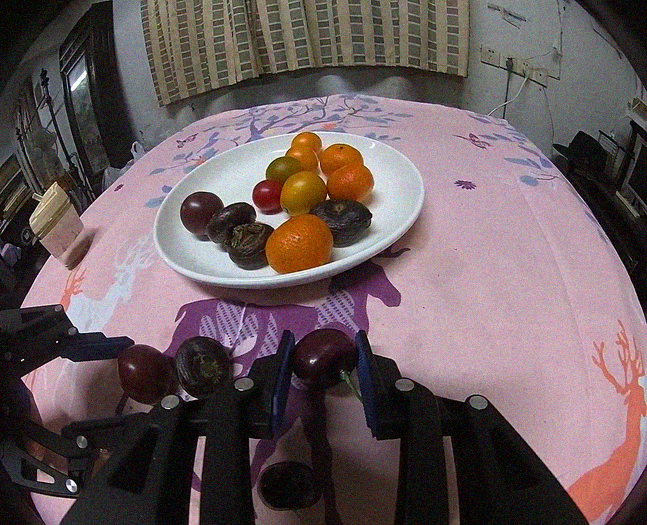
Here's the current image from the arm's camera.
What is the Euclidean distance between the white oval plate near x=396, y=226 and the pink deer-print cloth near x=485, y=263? 8.0cm
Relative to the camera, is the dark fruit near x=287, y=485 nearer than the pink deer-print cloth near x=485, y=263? Yes
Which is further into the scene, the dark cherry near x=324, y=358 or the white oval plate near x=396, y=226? The white oval plate
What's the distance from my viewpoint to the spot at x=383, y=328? 14.7cm
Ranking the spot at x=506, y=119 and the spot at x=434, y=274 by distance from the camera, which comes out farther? The spot at x=506, y=119
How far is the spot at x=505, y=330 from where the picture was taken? 12.9cm
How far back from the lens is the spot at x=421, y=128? 37.0cm
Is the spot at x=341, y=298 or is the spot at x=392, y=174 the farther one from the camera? The spot at x=392, y=174
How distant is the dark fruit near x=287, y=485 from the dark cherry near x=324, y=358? 6.2cm
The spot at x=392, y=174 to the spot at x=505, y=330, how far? 18.1cm
